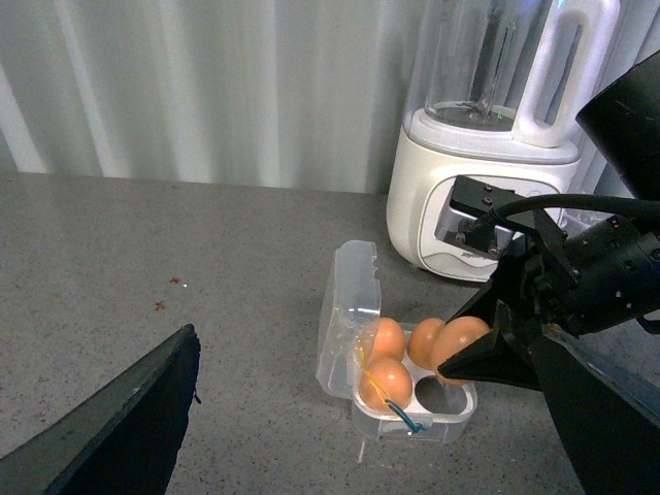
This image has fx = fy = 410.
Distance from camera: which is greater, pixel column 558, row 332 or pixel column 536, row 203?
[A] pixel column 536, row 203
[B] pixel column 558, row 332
A
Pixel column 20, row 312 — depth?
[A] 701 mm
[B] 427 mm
B
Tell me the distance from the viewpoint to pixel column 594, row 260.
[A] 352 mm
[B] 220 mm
B
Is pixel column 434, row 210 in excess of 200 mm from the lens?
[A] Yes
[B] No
A
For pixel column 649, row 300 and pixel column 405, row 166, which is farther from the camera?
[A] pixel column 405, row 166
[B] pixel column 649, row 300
A
